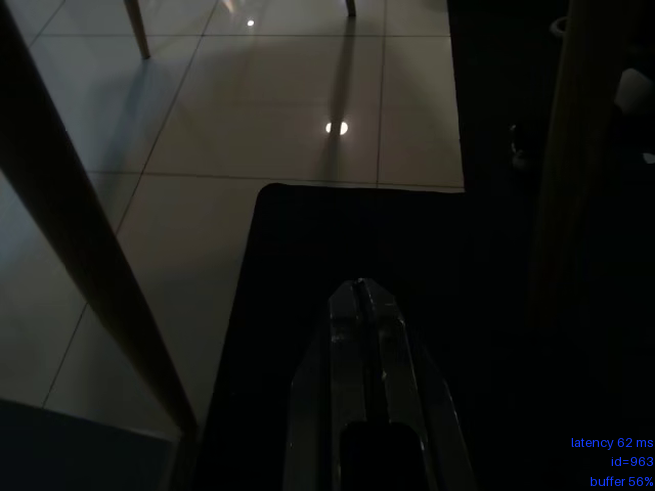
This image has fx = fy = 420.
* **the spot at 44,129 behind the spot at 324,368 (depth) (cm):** 19
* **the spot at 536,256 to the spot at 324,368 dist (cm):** 61
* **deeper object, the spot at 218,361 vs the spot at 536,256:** spot at 218,361
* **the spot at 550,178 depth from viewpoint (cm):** 50
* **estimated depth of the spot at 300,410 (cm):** 7
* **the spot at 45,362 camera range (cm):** 80
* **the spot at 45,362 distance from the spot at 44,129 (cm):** 71
